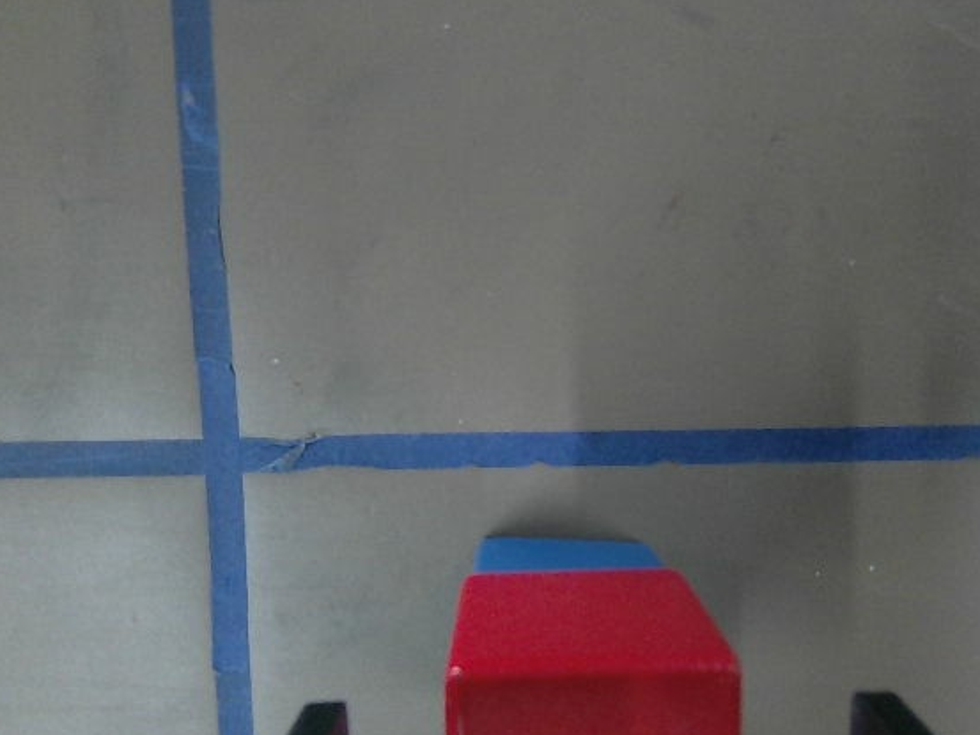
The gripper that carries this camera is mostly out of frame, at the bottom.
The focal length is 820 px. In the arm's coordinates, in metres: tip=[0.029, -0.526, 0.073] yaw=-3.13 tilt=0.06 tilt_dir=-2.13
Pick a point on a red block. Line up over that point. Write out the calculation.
Red block: at (594, 719)
Where the gripper would land: (594, 714)
Error right in the image ≈ -0.001 m
Error up in the image ≈ 0.007 m
Image right, in the arm's axes = (cos(yaw), sin(yaw)) = (cos(-3.13), sin(-3.13)) = (-1.000, -0.012)
Image up, in the arm's axes = (-sin(yaw), cos(yaw)) = (0.012, -1.000)
Move = error right × image right + error up × image up = -0.001 × (-1.000, -0.012) + 0.007 × (0.012, -1.000) = (0.001, -0.007) m
New position = tip + move = (0.029, -0.526) + (0.001, -0.007) = (0.030, -0.533) m
Length of the move = √(0.001² + (-0.007)²) = 0.007 m
Lined up before the move (within 0.02 m)? 0.007 < 0.02, so yes
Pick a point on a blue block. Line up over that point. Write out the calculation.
Blue block: at (567, 557)
Where the gripper would land: (594, 714)
Error right in the image ≈ -0.001 m
Error up in the image ≈ 0.018 m
Image right, in the arm's axes = (cos(yaw), sin(yaw)) = (cos(-3.13), sin(-3.13)) = (-1.000, -0.012)
Image up, in the arm's axes = (-sin(yaw), cos(yaw)) = (0.012, -1.000)
Move = error right × image right + error up × image up = -0.001 × (-1.000, -0.012) + 0.018 × (0.012, -1.000) = (0.001, -0.018) m
New position = tip + move = (0.029, -0.526) + (0.001, -0.018) = (0.030, -0.544) m
Length of the move = √(0.001² + (-0.018)²) = 0.018 m
Lined up before the move (within 0.02 m)? 0.018 < 0.02, so yes
